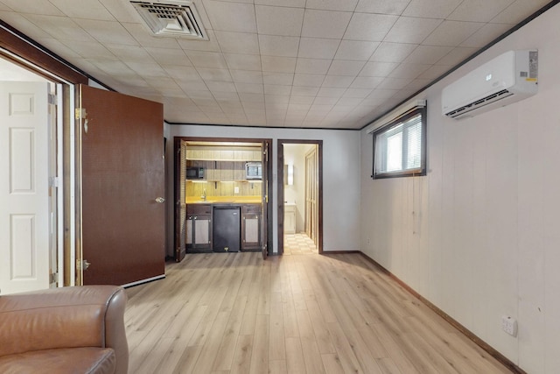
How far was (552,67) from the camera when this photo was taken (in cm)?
130

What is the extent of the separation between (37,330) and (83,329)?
199 mm

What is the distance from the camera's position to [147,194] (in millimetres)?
2688

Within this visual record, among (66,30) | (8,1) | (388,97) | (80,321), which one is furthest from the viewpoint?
(388,97)

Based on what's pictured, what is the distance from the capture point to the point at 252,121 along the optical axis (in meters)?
3.73

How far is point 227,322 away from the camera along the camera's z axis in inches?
79.8

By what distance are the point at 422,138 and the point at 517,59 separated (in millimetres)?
1110

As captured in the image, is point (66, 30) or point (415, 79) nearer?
point (66, 30)

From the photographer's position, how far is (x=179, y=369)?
4.95 feet

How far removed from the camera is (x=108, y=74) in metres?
2.23

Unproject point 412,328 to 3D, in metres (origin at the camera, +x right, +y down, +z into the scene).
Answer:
(1.15, 1.22, 1.96)

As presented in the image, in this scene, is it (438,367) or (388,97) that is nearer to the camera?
(438,367)

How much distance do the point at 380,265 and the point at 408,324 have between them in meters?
1.43

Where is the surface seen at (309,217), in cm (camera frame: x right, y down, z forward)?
(69, 72, 532)

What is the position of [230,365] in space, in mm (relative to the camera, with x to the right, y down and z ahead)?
(-337, 1216, 1539)

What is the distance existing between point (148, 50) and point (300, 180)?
15.5 feet

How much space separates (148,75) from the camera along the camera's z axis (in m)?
2.22

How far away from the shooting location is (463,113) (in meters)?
1.82

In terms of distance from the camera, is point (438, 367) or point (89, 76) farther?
point (89, 76)

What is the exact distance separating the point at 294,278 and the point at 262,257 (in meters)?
1.02

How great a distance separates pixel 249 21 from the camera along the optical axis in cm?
146

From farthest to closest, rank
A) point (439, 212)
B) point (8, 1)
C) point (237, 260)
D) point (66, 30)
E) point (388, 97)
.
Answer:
point (237, 260) > point (388, 97) > point (439, 212) > point (66, 30) > point (8, 1)

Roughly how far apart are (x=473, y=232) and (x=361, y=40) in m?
1.75
